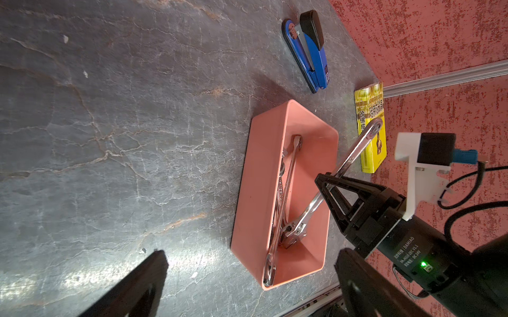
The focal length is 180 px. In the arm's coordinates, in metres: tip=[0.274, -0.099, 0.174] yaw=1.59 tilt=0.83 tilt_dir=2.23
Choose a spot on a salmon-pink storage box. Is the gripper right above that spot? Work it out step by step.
Salmon-pink storage box: pixel (253, 203)
Going straight down, the gripper lands at: (164, 199)
Error right in the image ≈ 0.107 m
Error up in the image ≈ -0.014 m
Image right, in the arm's axes = (cos(yaw), sin(yaw)) = (cos(1.59), sin(1.59)) = (-0.019, 1.000)
Image up, in the arm's axes = (-sin(yaw), cos(yaw)) = (-1.000, -0.019)
Move = error right * image right + error up * image up = 0.107 * (-0.019, 1.000) + (-0.014) * (-1.000, -0.019) = (0.012, 0.107) m
New position = tip + move = (0.274, -0.099) + (0.012, 0.107) = (0.286, 0.008) m
Length of the move = sqrt(0.012^2 + 0.107^2) = 0.108 m
Lined up (within 0.02 m)? 0.108 >= 0.02, so no
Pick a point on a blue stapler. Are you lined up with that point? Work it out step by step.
Blue stapler: pixel (304, 38)
Going straight down, the gripper lands at: (164, 199)
Error right in the image ≈ 0.249 m
Error up in the image ≈ 0.265 m
Image right, in the arm's axes = (cos(yaw), sin(yaw)) = (cos(1.59), sin(1.59)) = (-0.019, 1.000)
Image up, in the arm's axes = (-sin(yaw), cos(yaw)) = (-1.000, -0.019)
Move = error right * image right + error up * image up = 0.249 * (-0.019, 1.000) + 0.265 * (-1.000, -0.019) = (-0.270, 0.244) m
New position = tip + move = (0.274, -0.099) + (-0.270, 0.244) = (0.004, 0.145) m
Length of the move = sqrt((-0.270)^2 + 0.244^2) = 0.364 m
Lined up (within 0.02 m)? 0.364 >= 0.02, so no
